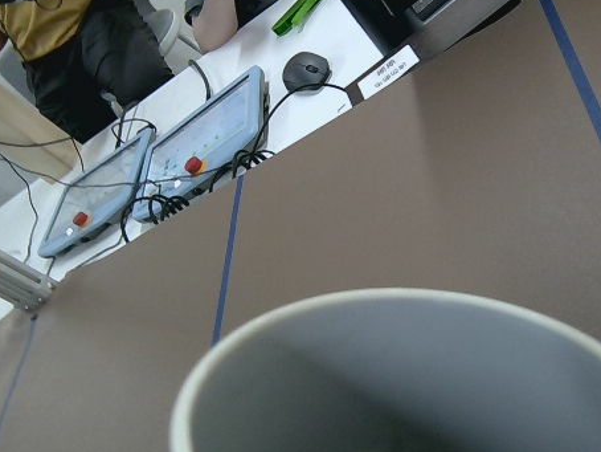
Which has the lower depth value, the spot at pixel (505, 180) or the spot at pixel (44, 167)? -> The spot at pixel (505, 180)
How far into the scene is the spot at pixel (331, 412), counting from the camera? Roughly is fine. Don't use digits. -> Six inches
please estimate depth for the spot at pixel (564, 222)
Roughly is fine. Don't use digits. -> Sixteen inches
Which object lies further away from the lens, the spot at pixel (276, 20) or the spot at pixel (129, 117)? -> The spot at pixel (129, 117)
depth of the spot at pixel (225, 122)
Roughly is fine. Don't use digits. -> Forty-three inches
